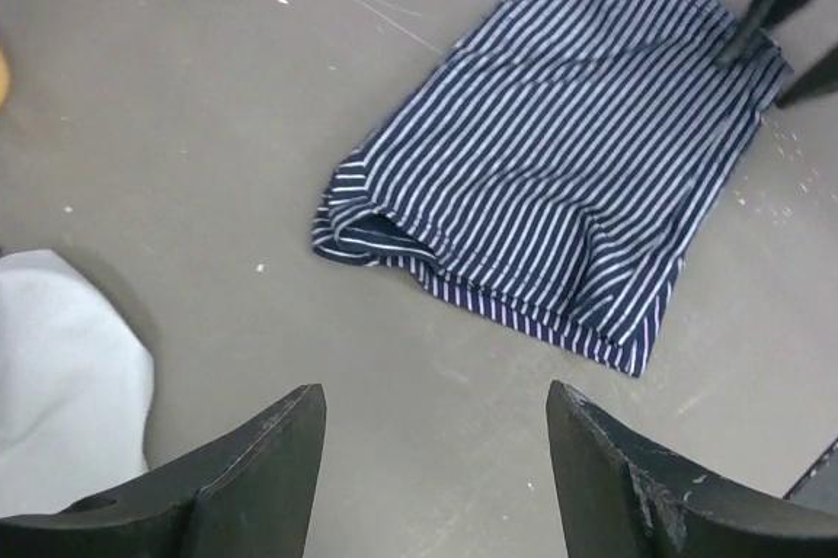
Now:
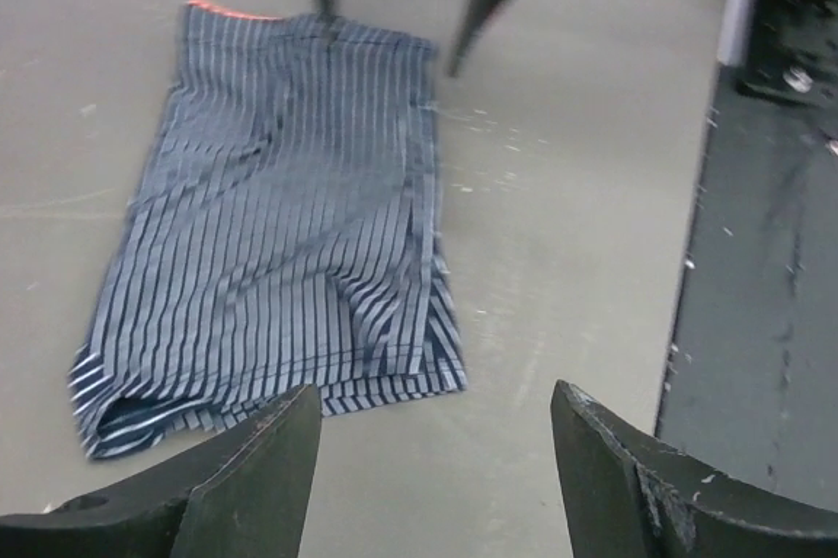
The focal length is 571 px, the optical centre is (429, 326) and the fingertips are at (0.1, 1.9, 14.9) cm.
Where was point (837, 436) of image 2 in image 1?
out of view
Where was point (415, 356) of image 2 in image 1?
[626, 329]
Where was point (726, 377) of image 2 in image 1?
out of view
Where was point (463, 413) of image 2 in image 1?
[631, 391]
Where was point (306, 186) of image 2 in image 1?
[607, 120]
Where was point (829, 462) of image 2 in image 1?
out of view
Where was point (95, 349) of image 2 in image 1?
[367, 158]
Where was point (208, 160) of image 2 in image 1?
[540, 46]
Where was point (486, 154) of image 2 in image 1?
[777, 179]
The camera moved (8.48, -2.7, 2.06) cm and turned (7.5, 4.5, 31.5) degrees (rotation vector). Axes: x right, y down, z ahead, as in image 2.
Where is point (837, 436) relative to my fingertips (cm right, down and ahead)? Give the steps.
Same point in image 1: out of view, so can't triangulate
Depth ~ 29.4 cm
Right of the camera ~ 21.3 cm
Down from the camera ~ 5.8 cm
Offset = (right, down, depth) - fingertips = (21.3, 5.8, 29.4) - (0.1, 1.9, 14.9) = (21.2, 3.9, 14.5) cm
Between the fingers? no
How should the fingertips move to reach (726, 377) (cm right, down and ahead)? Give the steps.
Same point in image 1: out of view, so can't triangulate
Depth ~ 30.6 cm
Right of the camera ~ 16.1 cm
Down from the camera ~ 2.7 cm
Offset = (right, down, depth) - fingertips = (16.1, 2.7, 30.6) - (0.1, 1.9, 14.9) = (16.0, 0.8, 15.7) cm
Between the fingers? no
